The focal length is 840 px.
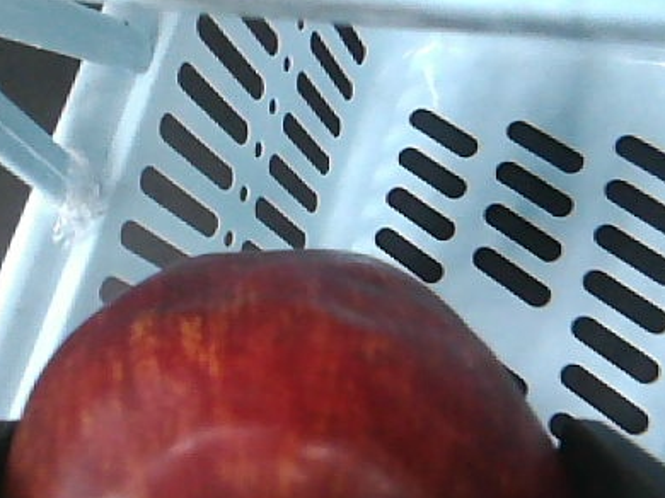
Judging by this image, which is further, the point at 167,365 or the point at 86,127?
the point at 86,127

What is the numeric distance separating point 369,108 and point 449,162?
4.1 centimetres

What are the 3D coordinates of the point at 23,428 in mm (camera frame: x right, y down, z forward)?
(-40, 23, 107)

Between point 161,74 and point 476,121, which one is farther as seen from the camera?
point 476,121

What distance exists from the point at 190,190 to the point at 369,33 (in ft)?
0.432

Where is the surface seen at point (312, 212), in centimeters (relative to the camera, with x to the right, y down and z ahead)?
(-0.7, -1.3, 31.8)

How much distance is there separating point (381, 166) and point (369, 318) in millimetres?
246

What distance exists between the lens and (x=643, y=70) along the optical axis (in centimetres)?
30.0

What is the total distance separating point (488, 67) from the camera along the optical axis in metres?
0.326

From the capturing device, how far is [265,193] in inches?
10.28

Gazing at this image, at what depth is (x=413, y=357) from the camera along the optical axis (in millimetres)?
101

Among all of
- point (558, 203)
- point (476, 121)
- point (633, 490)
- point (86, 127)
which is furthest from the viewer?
point (476, 121)

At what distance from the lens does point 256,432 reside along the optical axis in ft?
0.324

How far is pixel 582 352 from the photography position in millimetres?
315

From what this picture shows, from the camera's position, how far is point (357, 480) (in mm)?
99

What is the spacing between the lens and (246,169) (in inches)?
9.58

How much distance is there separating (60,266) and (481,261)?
159mm

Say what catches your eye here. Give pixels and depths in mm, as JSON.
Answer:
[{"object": "held apple", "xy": [285, 478], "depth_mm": 99}]
